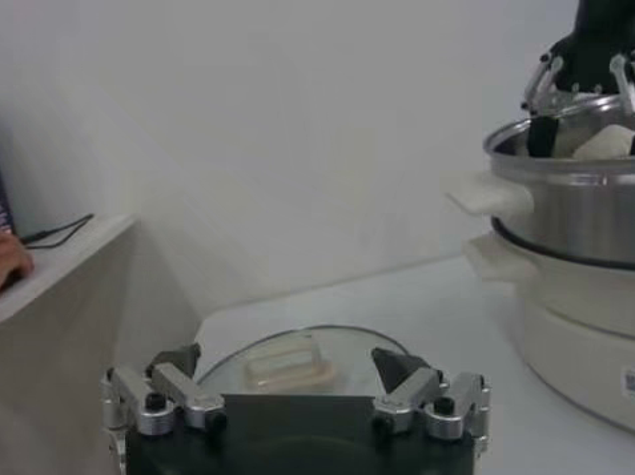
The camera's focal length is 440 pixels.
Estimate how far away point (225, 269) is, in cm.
74.5
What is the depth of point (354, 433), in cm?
14.3
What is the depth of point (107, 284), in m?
0.784
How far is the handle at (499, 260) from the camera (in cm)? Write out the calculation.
Physical span ≈ 3.6 cm
Edges: (485, 280), (510, 247)
Span in the image = √((510 - 485)² + (280 - 247)²) = 41 px
Depth = focal length · physical span / span in the image = 440 · 3.6 / 41 = 38.6 cm
